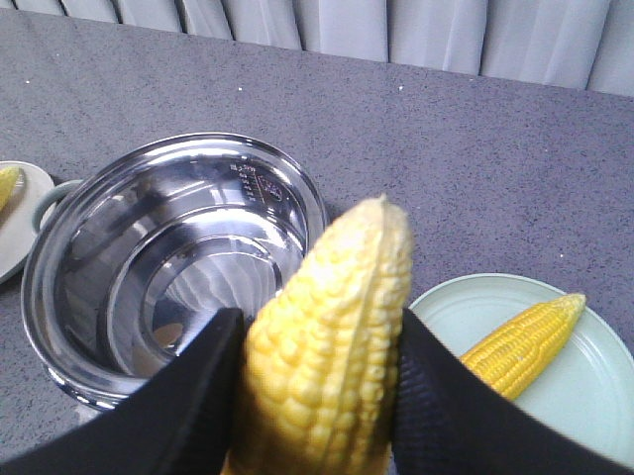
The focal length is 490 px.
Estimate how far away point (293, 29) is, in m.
0.703
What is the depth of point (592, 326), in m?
0.411
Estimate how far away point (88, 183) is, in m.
0.442
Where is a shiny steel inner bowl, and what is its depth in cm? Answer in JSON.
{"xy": [149, 258], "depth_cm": 48.4}
